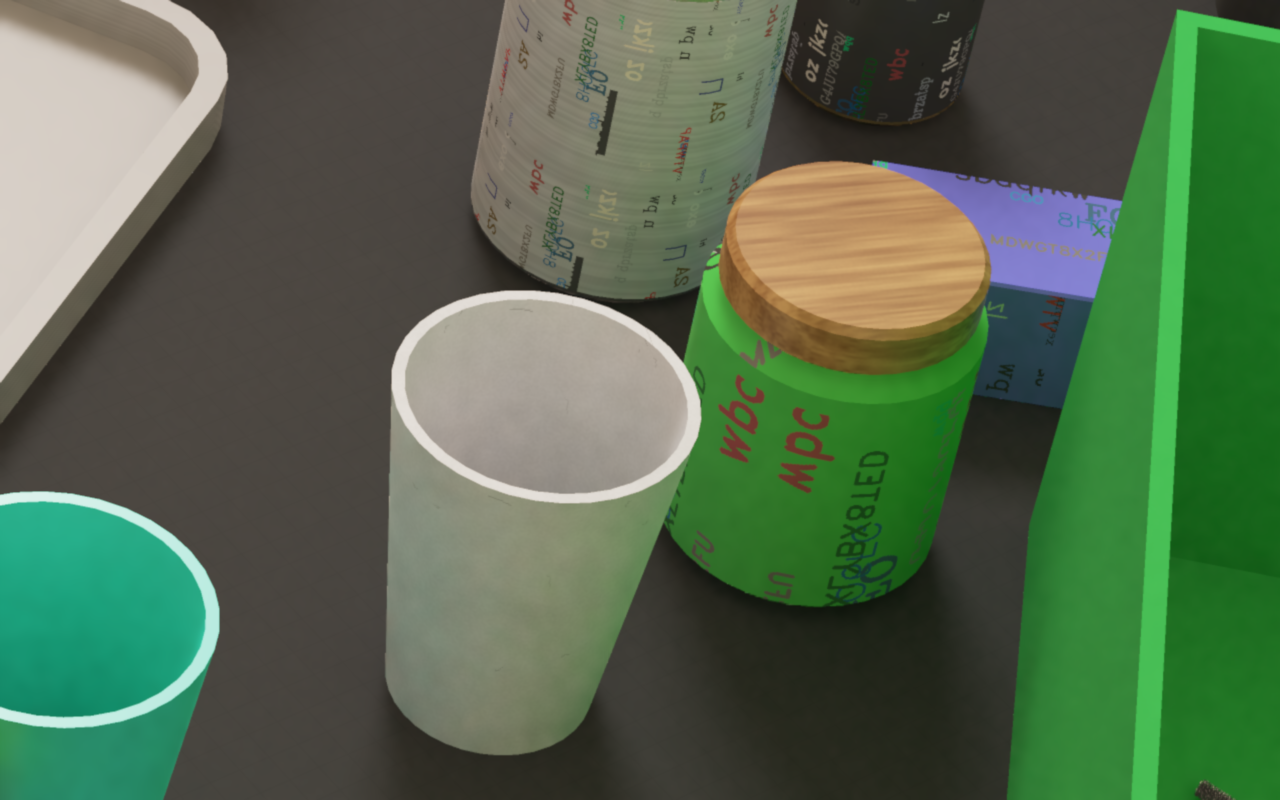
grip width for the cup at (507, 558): 0.06m
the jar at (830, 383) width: 0.07m
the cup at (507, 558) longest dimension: 0.11m
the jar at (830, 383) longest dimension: 0.11m
